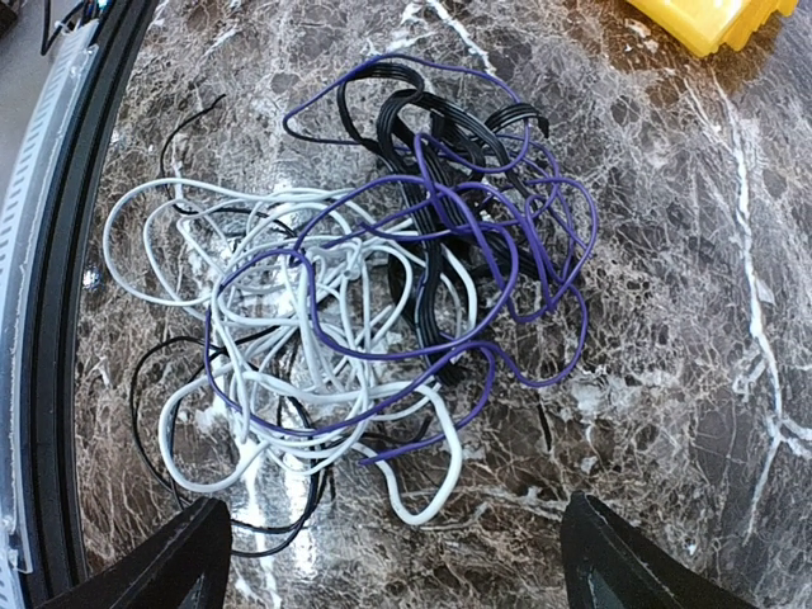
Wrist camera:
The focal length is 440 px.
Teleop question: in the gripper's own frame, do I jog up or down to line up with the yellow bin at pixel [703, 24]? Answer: It's up.
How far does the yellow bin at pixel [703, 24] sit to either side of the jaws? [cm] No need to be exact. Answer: Estimate: 14cm right.
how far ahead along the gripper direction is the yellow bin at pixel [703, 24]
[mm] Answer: The yellow bin at pixel [703, 24] is 117mm ahead.
